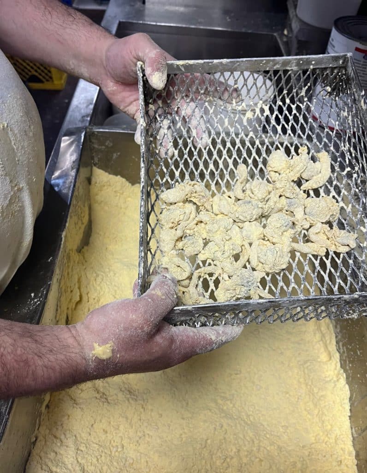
Is the yellow plastic crate @ 38,75 farther from the camera than the stainless steel sink @ 205,41, or is it the other way around? Use a full sentence. -> Between the yellow plastic crate @ 38,75 and the stainless steel sink @ 205,41, the greater distance from the camera belongs to the yellow plastic crate.
When you look at this photo, can you tell me which of the two, the spot at pixel 174,253 or the spot at pixel 196,52, is positioned farther away from the camera that took it? Use a full sentence. -> Of the spot at pixel 174,253 and the spot at pixel 196,52, the one with the larger depth is the spot at pixel 196,52.
Could you figure out which of the spot at pixel 282,253 and the spot at pixel 99,42 is farther away? Use a full sentence. -> Of the spot at pixel 282,253 and the spot at pixel 99,42, the more remote from the camera is the spot at pixel 99,42.
Estimate the real-world distance between the yellow plastic crate @ 38,75 and the spot at pixel 196,52. Round it. Use a full sentence. -> The segment joining the yellow plastic crate @ 38,75 and the spot at pixel 196,52 has a length of 19 inches.
